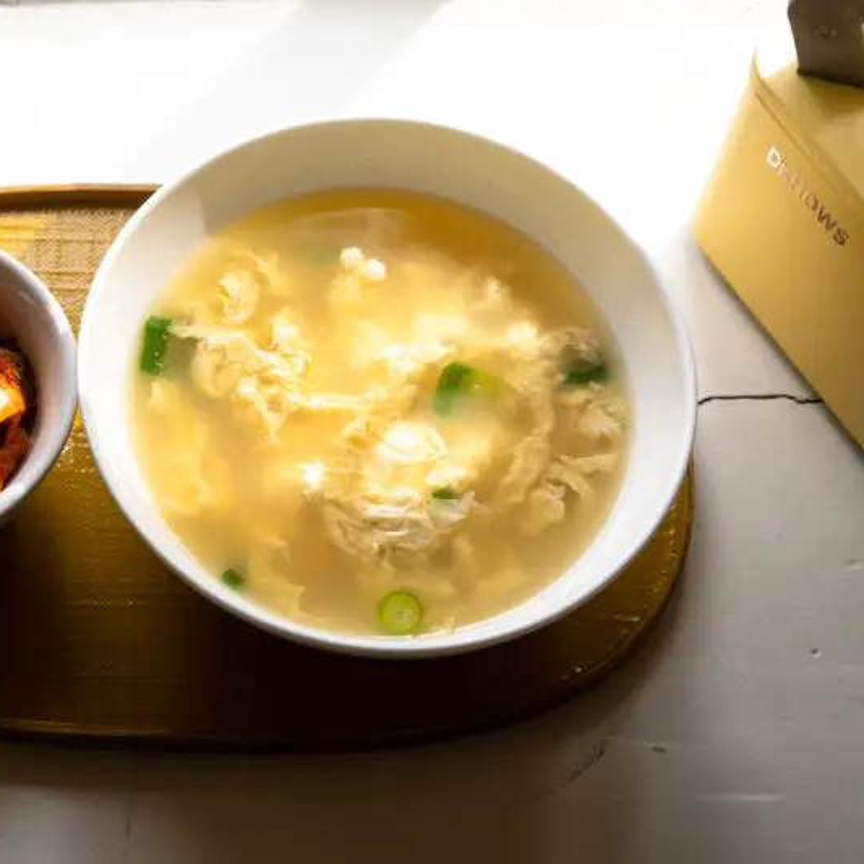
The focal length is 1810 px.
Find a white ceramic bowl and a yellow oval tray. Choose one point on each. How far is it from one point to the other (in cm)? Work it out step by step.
White ceramic bowl: at (419, 174), depth ≈ 55.0 cm
Yellow oval tray: at (96, 584), depth ≈ 52.7 cm
Gap in the image plane ≈ 15.6 cm
Depth gap = 55.0 - 52.7 = 2.3 cm
Total distance = √(gap in the image plane² + depth gap²) = √(15.6² + 2.3²) = 15.8 cm
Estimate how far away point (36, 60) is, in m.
0.675
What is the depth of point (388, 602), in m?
0.495
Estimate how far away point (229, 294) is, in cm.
54.1
